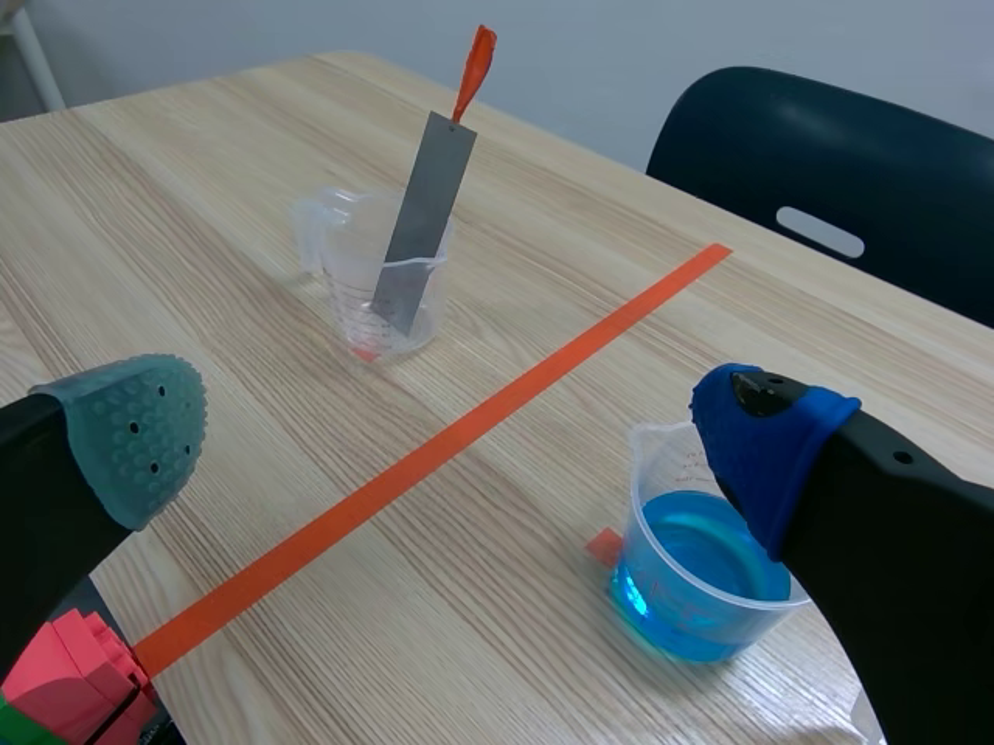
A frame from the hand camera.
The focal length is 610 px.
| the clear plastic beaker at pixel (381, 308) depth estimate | 0.394 meters |
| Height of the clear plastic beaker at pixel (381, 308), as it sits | 0.087 meters |
